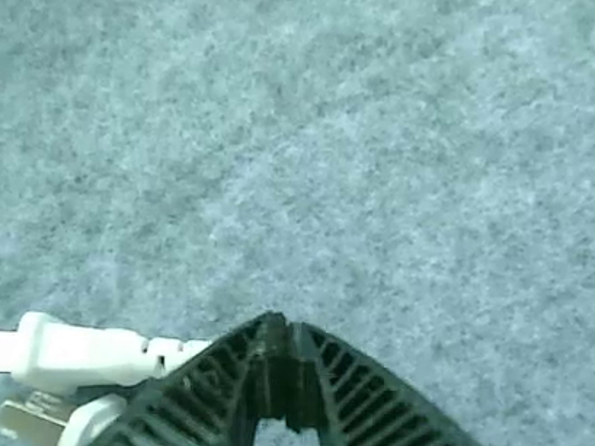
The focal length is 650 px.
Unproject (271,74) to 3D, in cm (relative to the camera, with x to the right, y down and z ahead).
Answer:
(-0.9, -5.3, 23.7)

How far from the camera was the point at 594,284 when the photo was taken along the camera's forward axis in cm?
19.1

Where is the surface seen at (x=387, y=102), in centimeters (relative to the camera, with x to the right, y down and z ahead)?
(3.1, -4.2, 22.4)

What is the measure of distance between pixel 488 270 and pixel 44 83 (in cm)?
17.7

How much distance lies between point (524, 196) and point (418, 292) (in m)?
0.046

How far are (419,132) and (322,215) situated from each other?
0.043m

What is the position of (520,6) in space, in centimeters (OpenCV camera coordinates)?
(7.7, -7.5, 22.3)

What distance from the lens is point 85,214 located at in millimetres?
233

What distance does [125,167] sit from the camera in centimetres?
23.7

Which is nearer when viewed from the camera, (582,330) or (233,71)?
(582,330)

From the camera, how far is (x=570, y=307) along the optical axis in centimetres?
19.0

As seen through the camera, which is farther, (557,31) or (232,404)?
(557,31)

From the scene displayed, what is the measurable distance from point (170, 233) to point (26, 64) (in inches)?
3.76

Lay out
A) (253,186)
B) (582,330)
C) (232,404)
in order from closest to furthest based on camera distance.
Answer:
(232,404) < (582,330) < (253,186)

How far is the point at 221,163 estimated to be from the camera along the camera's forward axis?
0.229 metres

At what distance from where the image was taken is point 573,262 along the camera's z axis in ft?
0.637

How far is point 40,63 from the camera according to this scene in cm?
25.9

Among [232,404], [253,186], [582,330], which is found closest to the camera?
[232,404]

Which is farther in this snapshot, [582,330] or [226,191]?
[226,191]

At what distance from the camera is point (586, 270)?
193mm

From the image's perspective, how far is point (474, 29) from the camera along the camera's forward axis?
224 mm

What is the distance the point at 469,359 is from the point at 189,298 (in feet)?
0.294
